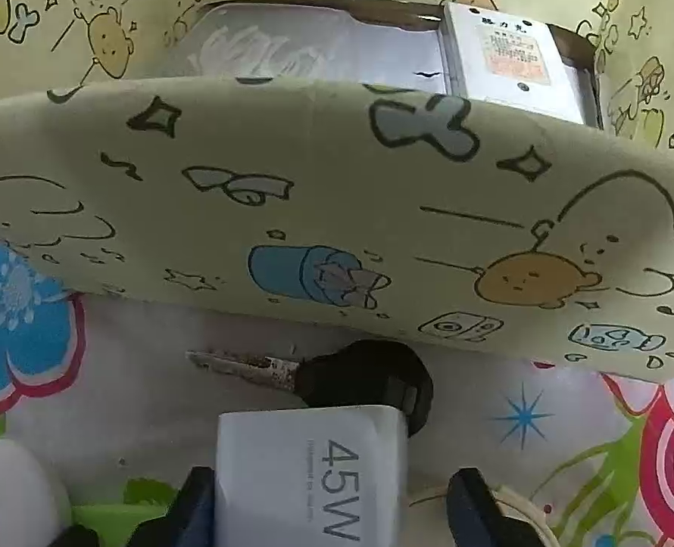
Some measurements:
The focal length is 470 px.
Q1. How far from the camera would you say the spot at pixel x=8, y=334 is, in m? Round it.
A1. It's roughly 0.14 m from the lens.

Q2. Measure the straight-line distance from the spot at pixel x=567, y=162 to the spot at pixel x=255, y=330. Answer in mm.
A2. It comes to 108 mm.

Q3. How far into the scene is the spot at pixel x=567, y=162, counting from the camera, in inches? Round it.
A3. Estimated at 2 in.

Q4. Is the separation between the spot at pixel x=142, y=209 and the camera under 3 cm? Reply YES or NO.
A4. NO.

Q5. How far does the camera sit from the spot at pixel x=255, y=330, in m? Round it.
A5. Somewhere near 0.14 m.

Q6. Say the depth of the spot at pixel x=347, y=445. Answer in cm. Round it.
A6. That's 10 cm.

